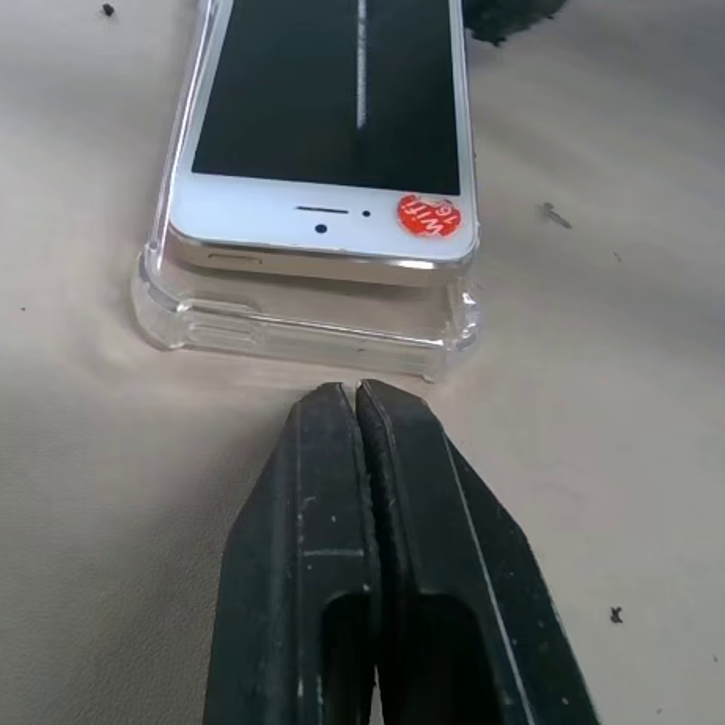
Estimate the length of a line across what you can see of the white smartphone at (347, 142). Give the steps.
Real span ~ 5.4 cm
Edges: (183, 142), (471, 142)
Apparent span = 471 - 183 = 288 px
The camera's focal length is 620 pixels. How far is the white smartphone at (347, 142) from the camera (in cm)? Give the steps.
Depth = focal length * real span / apparent span = 620 * 5.4 / 288 = 11.6 cm
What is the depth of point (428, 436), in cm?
8.3
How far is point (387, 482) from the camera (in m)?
0.069
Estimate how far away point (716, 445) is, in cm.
10.1
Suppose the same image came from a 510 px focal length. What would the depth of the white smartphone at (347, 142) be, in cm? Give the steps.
Depth = focal length * real span / apparent span = 510 * 5.4 / 288 = 9.6 cm
